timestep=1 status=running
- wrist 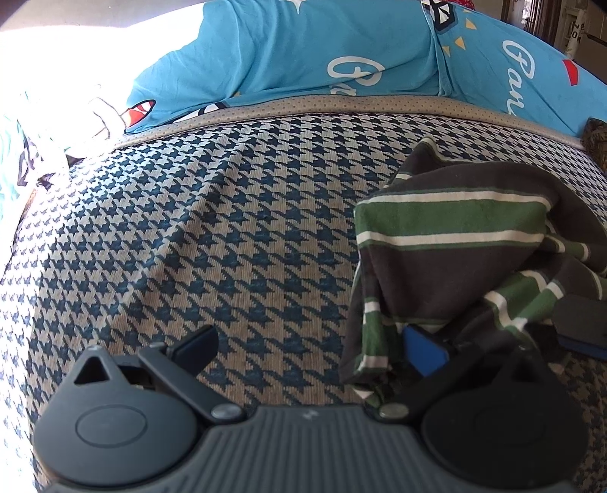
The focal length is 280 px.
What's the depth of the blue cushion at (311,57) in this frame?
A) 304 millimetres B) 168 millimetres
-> A
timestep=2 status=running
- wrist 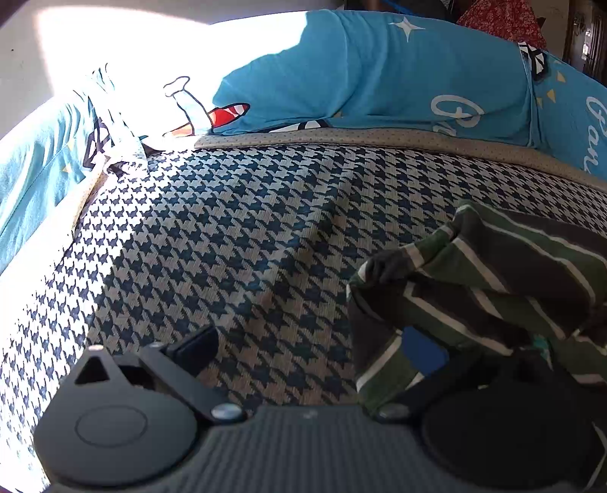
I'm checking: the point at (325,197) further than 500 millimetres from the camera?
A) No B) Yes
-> A
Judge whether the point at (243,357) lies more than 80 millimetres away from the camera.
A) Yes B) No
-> A
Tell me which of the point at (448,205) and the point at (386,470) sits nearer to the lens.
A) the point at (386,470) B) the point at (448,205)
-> A
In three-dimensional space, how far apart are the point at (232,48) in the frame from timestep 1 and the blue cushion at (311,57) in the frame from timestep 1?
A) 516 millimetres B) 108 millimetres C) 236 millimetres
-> B
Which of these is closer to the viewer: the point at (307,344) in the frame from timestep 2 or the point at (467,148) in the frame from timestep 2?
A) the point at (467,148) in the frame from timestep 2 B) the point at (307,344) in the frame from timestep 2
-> B
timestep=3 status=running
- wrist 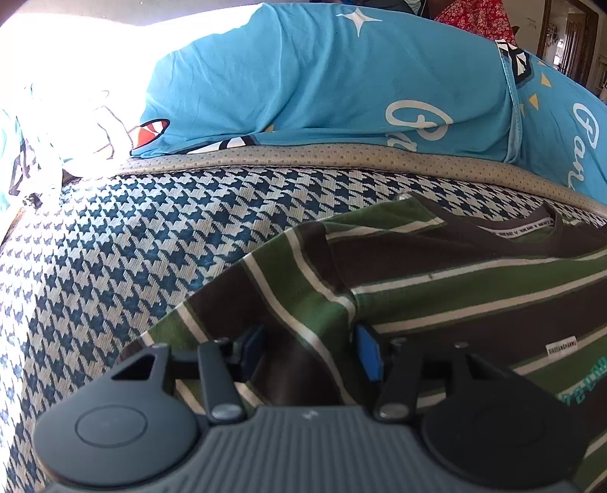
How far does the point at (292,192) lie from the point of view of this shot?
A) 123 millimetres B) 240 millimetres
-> B
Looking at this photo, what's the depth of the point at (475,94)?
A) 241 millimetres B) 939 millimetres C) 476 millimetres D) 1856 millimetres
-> A
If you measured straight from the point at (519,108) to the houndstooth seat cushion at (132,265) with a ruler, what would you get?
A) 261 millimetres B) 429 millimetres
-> B
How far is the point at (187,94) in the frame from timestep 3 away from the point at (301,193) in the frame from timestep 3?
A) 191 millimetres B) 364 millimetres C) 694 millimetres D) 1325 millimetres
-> A
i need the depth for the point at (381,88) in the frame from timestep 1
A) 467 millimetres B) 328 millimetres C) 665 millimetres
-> B
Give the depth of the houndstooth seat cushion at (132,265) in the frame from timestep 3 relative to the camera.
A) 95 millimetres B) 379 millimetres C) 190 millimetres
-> C
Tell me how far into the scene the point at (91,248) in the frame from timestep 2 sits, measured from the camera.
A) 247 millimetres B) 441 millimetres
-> A
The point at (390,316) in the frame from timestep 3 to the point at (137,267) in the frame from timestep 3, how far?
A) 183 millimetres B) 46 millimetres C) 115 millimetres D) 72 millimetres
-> A
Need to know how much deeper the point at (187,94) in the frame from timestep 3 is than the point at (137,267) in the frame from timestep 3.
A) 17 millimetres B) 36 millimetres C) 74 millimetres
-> C
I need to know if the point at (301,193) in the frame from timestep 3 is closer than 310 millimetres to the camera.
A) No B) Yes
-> B
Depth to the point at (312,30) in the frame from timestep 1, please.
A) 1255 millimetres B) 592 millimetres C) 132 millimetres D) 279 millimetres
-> D
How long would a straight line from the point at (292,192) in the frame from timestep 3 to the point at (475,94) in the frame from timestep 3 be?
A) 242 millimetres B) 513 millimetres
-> A
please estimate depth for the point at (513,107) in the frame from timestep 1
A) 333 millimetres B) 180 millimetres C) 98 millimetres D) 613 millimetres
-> A
